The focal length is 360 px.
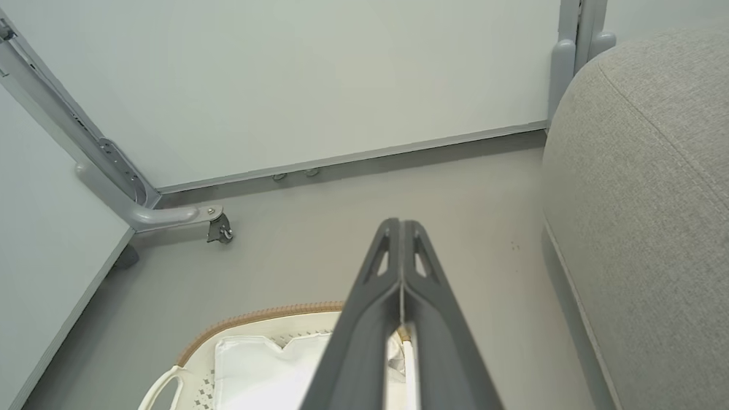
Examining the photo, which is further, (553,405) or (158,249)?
(158,249)

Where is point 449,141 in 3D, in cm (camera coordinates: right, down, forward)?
(18.2, -13.6, 75.2)

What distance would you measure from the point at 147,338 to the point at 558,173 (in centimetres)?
75.3

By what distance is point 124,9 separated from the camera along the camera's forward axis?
621 millimetres

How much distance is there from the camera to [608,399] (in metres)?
0.41

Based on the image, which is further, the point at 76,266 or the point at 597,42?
the point at 76,266

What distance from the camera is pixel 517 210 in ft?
2.15

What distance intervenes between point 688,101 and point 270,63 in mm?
619

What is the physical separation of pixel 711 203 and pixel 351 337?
0.877 ft

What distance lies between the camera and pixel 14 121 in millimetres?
611

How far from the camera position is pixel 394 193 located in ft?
2.57

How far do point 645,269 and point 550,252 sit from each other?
339mm

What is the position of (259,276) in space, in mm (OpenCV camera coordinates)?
(-206, 142, 721)

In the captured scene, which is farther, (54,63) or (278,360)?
(54,63)

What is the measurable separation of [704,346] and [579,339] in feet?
0.99

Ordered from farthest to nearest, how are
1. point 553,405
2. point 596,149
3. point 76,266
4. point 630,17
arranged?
point 76,266 > point 630,17 > point 553,405 > point 596,149

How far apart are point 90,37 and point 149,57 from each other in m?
0.10

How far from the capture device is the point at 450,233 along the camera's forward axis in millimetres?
659

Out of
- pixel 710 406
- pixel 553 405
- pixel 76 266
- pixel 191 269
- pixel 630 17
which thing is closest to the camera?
pixel 710 406

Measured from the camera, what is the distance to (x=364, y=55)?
64.2cm

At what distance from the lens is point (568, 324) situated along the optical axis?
485mm

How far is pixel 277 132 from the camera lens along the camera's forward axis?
77.1 cm

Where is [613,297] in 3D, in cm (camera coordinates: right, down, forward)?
(21.7, 8.1, 29.7)
